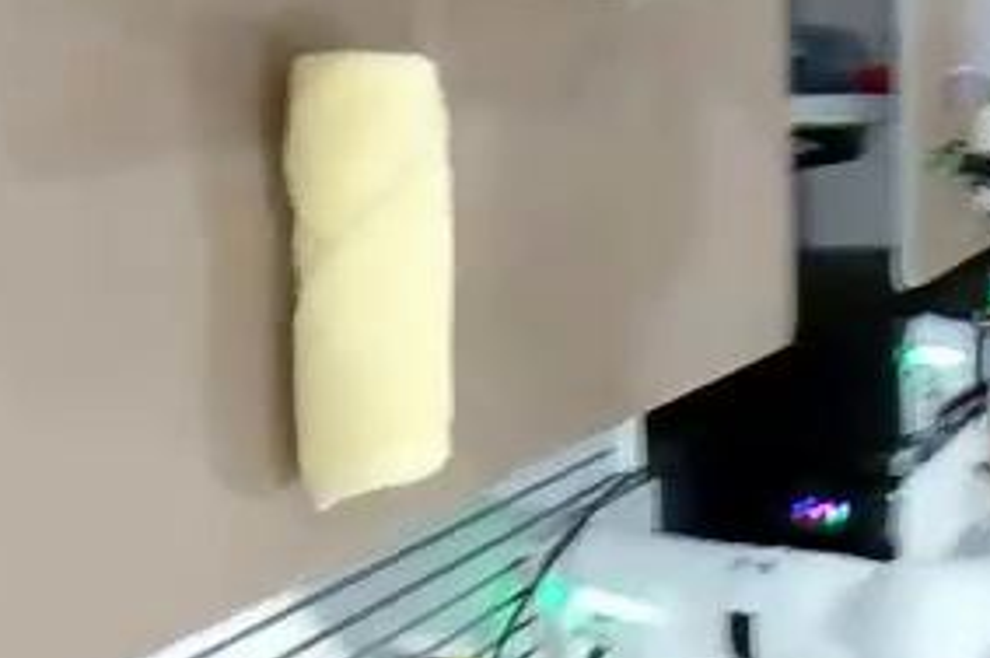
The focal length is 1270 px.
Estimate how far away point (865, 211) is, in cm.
293.1
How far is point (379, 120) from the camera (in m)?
0.571
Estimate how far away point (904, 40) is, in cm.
195.9
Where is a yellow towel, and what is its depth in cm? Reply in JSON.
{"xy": [365, 278], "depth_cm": 59.0}
